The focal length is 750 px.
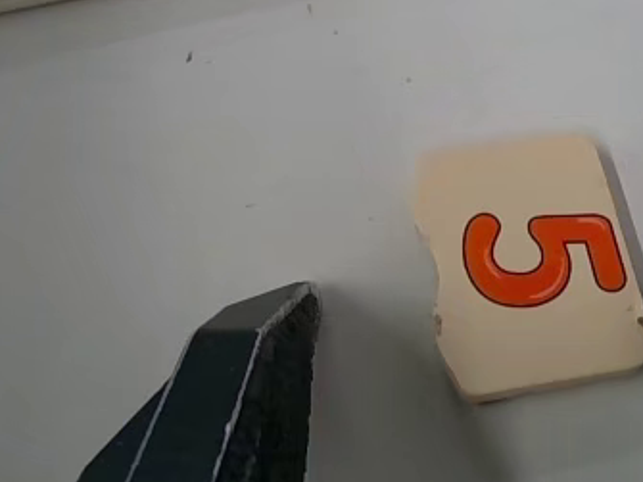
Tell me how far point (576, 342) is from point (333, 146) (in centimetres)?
4.6

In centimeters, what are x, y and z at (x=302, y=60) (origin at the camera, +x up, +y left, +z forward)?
(2.8, 0.3, 12.0)

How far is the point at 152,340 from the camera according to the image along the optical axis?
105mm

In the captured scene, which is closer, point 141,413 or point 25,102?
point 141,413

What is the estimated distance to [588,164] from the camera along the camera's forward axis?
106 millimetres

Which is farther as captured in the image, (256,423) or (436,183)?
(436,183)

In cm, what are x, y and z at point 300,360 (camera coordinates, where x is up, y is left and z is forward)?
(-1.6, 0.3, 9.8)

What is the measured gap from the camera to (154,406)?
7.2 centimetres

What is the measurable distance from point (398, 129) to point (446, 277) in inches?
1.01

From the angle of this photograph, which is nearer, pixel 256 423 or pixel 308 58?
pixel 256 423

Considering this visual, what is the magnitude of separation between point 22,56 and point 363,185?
6.0 centimetres

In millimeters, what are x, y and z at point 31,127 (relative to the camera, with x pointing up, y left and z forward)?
(17, 44, 121)

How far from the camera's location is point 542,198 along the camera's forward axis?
10.4 cm

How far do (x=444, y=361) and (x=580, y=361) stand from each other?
18 millimetres

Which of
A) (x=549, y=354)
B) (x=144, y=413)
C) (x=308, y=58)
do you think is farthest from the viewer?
(x=308, y=58)

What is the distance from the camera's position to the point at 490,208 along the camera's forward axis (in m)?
0.104

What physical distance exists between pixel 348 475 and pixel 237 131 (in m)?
0.054

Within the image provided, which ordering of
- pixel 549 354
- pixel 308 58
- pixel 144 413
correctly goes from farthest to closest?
pixel 308 58
pixel 549 354
pixel 144 413

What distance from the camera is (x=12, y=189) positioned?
11.7 cm

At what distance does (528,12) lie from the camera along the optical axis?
4.70 inches

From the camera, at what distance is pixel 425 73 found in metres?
0.117

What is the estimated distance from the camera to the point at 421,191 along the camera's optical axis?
10.8 cm

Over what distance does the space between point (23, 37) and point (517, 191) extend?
83mm
